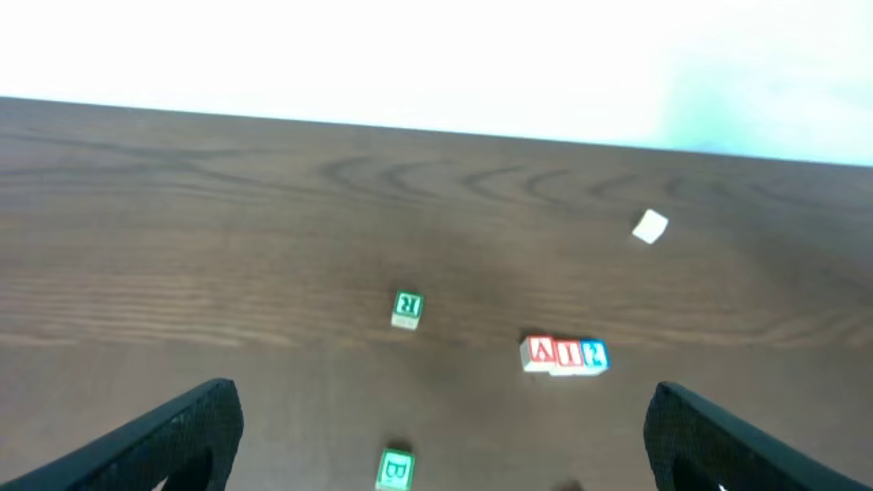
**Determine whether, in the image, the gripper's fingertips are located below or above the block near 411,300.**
below

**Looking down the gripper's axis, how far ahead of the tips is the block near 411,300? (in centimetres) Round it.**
35 centimetres

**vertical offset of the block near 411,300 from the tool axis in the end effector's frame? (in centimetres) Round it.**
20 centimetres down

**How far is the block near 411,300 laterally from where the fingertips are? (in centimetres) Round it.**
3 centimetres left

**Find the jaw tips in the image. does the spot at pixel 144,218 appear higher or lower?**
higher

